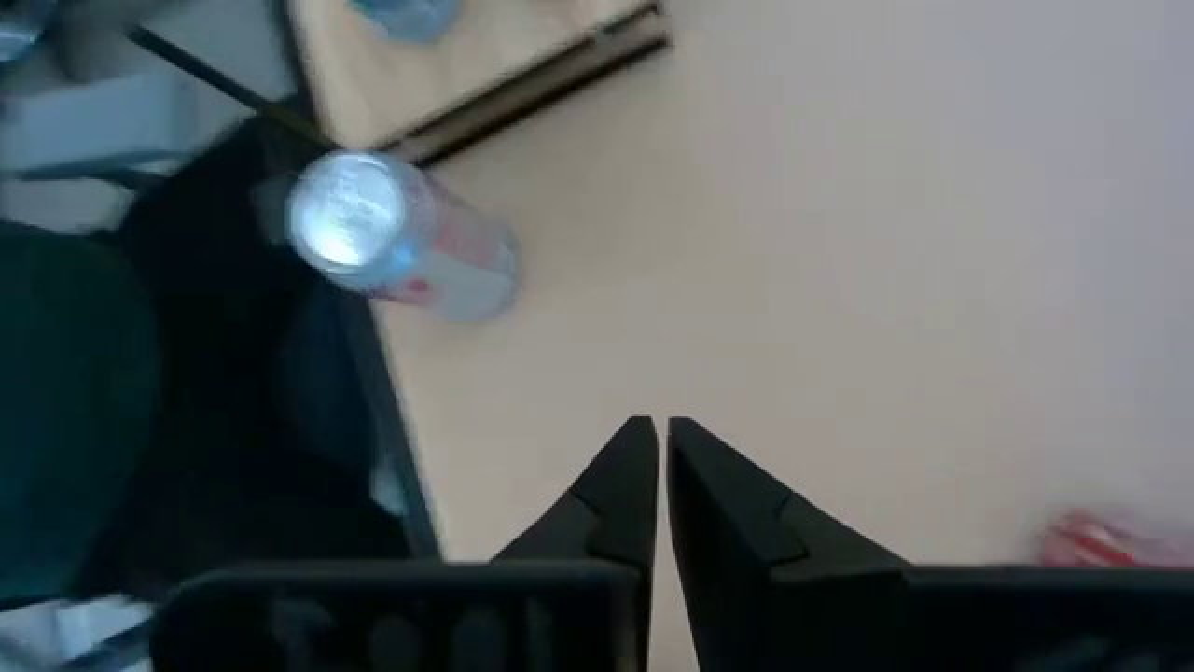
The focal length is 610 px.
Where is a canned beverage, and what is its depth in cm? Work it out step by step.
Position in the image: (387, 234)
Opposite edges: (385, 296), (425, 176)
Size in the image = √((425 - 385)² + (296 - 176)²) = 126 px
True size ≈ 5.6 cm
Distance from the camera = focal length · true size / size in the image = 610 · 5.6 / 126 = 27.1 cm
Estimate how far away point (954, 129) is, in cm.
30.1
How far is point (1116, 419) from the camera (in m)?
0.277
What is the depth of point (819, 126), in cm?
32.3
